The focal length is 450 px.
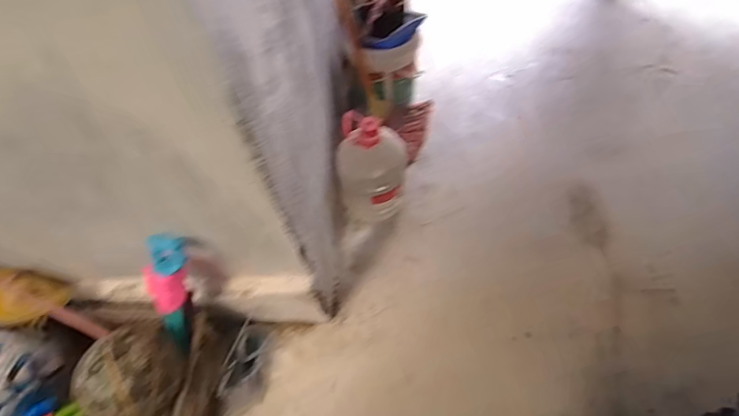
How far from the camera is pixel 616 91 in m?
2.134

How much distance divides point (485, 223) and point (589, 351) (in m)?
0.533

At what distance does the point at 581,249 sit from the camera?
1584 mm

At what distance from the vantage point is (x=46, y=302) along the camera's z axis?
1.180m

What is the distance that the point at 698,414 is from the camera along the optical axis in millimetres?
1281

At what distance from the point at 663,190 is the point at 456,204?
0.988 m

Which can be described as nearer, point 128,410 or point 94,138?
point 94,138

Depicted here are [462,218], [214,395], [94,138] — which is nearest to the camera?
[94,138]

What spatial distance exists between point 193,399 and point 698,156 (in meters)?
2.141

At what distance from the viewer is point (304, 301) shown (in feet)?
4.304

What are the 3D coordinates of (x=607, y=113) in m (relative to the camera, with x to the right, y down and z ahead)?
(1.121, -0.448, 2.136)

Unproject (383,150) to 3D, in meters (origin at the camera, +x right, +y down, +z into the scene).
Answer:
(0.043, -0.179, 1.397)

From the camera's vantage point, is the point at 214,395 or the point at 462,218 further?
the point at 462,218

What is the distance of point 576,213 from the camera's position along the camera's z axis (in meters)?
1.664

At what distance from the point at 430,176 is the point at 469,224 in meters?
0.264

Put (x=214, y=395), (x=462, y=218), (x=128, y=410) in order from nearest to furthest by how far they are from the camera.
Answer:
(x=128, y=410)
(x=214, y=395)
(x=462, y=218)

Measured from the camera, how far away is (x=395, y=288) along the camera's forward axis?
147.5cm

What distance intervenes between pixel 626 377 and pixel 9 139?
63.33 inches

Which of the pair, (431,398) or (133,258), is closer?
(133,258)

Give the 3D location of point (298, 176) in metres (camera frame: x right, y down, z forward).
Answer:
(-0.179, -0.081, 1.148)

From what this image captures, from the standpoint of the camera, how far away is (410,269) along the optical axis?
59.33 inches

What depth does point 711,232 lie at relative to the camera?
189.9cm

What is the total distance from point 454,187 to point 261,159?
1044mm
